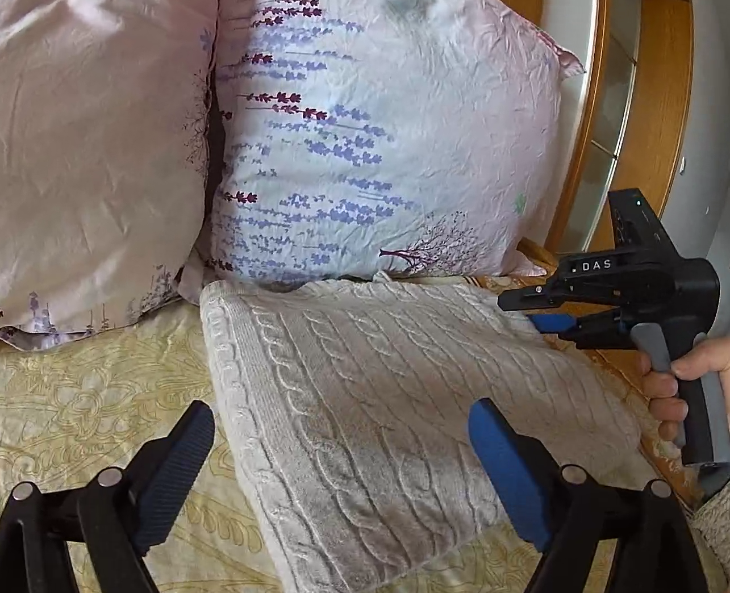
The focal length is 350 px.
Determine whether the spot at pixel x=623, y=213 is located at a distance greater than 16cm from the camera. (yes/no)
Yes
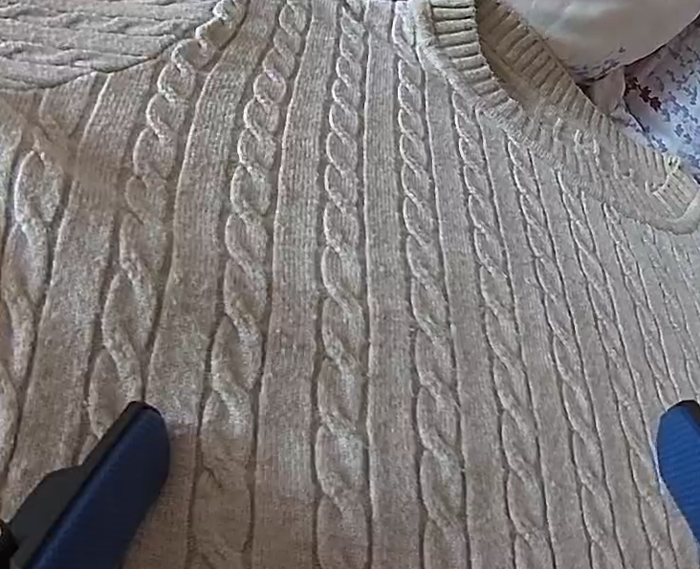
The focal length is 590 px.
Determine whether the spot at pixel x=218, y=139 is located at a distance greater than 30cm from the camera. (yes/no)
No
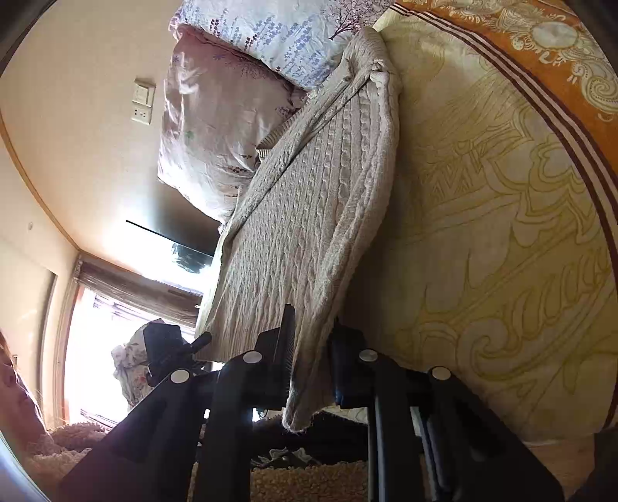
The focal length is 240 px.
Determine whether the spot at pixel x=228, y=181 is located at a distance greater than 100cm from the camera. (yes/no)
No
